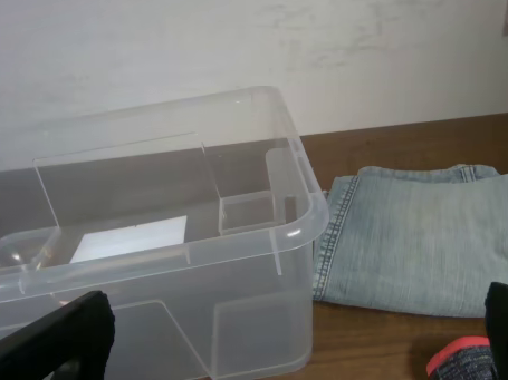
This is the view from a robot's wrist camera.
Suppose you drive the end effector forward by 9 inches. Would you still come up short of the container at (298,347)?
No
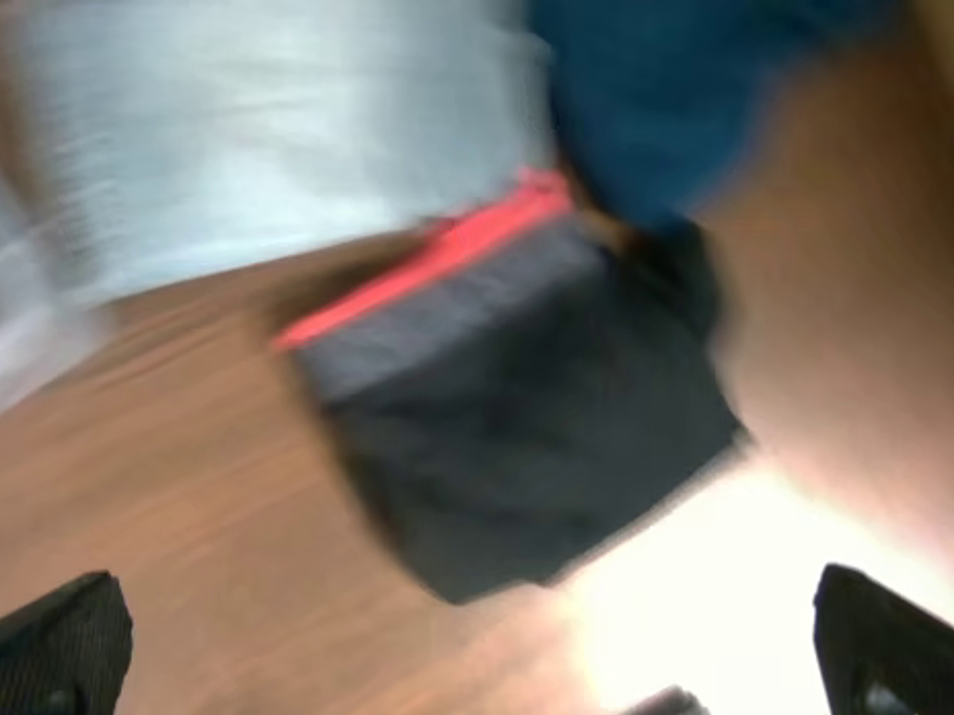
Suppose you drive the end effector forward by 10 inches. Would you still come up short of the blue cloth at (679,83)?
Yes
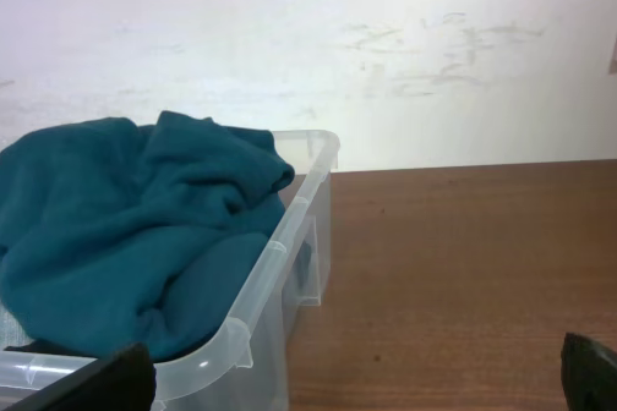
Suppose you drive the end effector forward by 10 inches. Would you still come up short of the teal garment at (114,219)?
No
